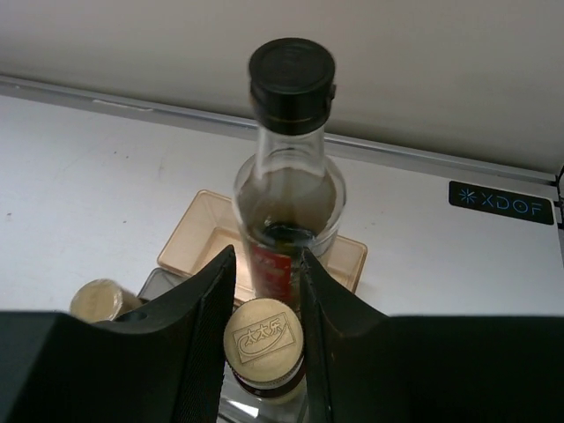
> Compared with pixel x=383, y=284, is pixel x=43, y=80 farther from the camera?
yep
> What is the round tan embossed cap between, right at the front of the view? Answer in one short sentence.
The tan embossed cap is between the two dark gripper fingers.
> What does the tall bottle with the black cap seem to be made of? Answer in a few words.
Clear glass or plastic
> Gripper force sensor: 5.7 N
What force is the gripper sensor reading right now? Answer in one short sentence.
The gripper force sensor reads 5.7 N.
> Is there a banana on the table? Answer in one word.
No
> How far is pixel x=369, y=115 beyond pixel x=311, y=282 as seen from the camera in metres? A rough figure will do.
0.32
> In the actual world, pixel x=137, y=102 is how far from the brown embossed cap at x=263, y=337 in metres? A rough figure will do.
0.47
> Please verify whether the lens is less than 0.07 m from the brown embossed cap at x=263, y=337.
nope
